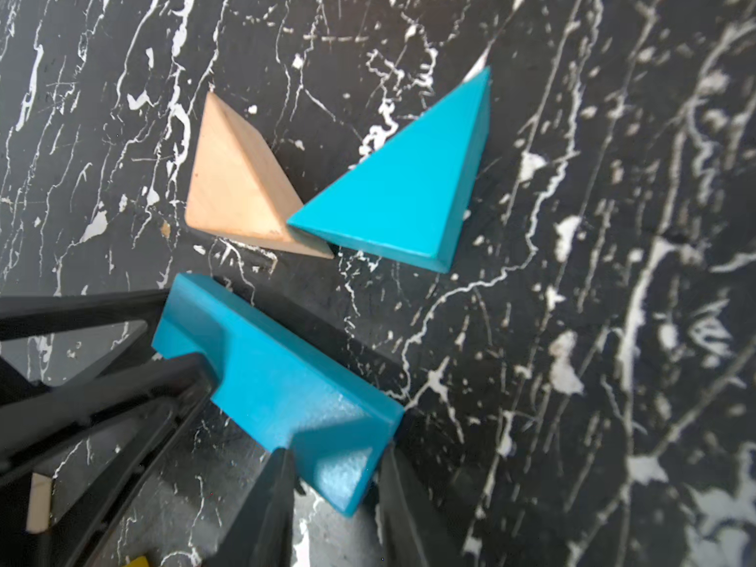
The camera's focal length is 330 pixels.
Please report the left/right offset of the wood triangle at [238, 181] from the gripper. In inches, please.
left by 1 inch
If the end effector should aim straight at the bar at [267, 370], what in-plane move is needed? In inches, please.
left by 1 inch, up by 1 inch
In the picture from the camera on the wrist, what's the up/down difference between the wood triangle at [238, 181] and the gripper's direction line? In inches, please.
up by 3 inches
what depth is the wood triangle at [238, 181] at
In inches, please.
4 inches
